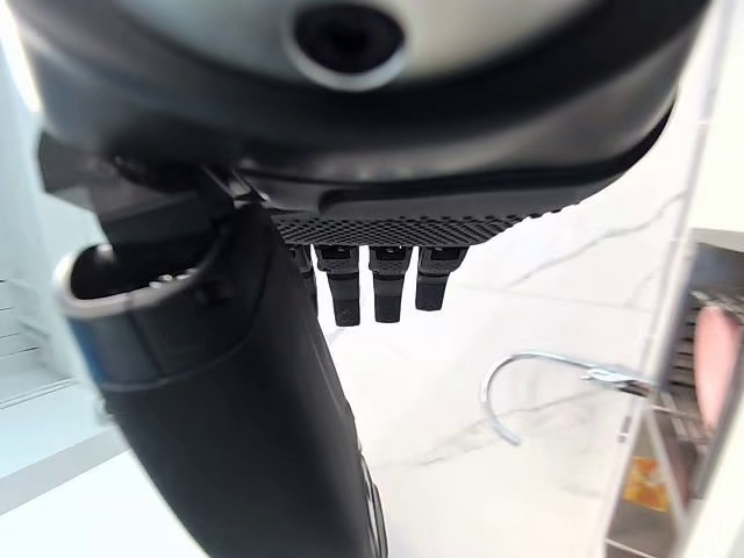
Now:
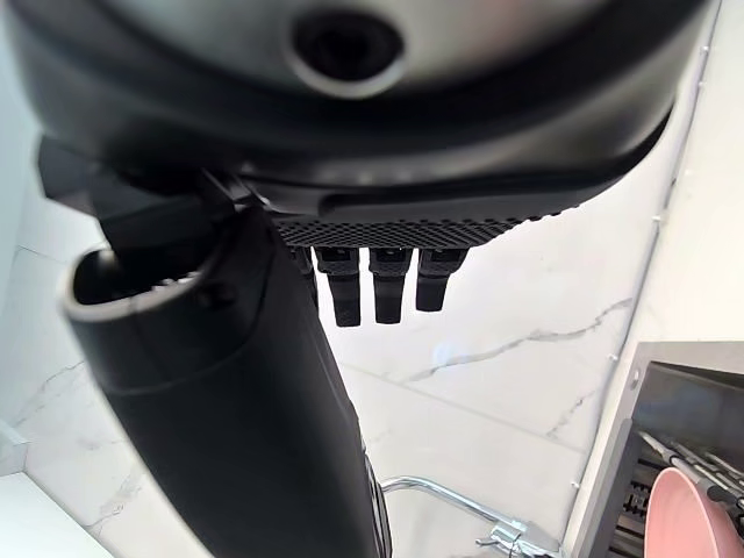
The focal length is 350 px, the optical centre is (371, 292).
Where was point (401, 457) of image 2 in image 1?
[509, 341]
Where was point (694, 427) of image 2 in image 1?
[733, 275]
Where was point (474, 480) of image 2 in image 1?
[569, 346]
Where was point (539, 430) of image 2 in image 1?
[618, 302]
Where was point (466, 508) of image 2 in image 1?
[568, 363]
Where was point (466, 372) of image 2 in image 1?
[554, 272]
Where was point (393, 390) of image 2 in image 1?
[495, 296]
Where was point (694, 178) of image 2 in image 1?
[731, 86]
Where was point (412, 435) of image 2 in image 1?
[515, 325]
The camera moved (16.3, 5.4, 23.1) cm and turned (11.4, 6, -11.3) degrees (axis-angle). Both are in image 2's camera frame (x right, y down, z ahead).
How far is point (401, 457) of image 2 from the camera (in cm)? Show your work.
In image 1: (509, 341)
Lens distortion: small
Without the rotation = (509, 341) rotated by (-11.4, -6, 11.3) degrees = (455, 435)
Shift in x = 455 − 401 = 54 px
Pixels from centre = 455 − 371 = 84 px
Depth = (focal length × move right − pixels from centre × move ahead) / shift = (350 × 16.3 − 84 × 23.1) / 54 = (5705 − 1940.4) / 54 = 3764.6 / 54 = 69.7 cm
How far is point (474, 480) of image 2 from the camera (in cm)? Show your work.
In image 1: (569, 346)
Lens distortion: small
Without the rotation = (569, 346) rotated by (-11.4, -6, 11.3) degrees = (513, 451)
Shift in x = 513 − 474 = 39 px
Pixels from centre = 513 − 371 = 142 px
Depth = (focal length × move right − pixels from centre × move ahead) / shift = (350 × 16.3 − 142 × 23.1) / 39 = (5705 − 3280.2) / 39 = 2424.8 / 39 = 62.2 cm
